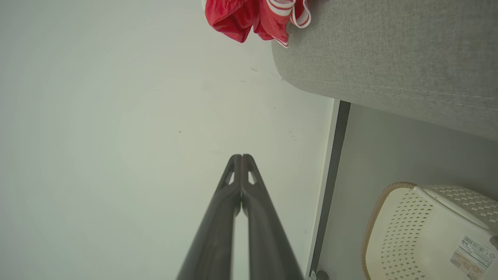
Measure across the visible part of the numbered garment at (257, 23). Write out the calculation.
Real size: about 11.7 cm
Endpoints: (209, 23), (309, 23)
Size in pixels = 309 - 209 = 100 px
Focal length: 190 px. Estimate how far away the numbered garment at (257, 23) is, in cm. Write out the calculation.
Depth = focal length * real size / size in pixels = 190 * 11.7 / 100 = 22.2 cm
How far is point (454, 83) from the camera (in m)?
0.11
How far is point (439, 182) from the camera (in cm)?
39.3
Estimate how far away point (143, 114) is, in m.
0.58
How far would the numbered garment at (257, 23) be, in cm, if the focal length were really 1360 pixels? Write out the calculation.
Depth = focal length * real size / size in pixels = 1360 * 11.7 / 100 = 159.1 cm
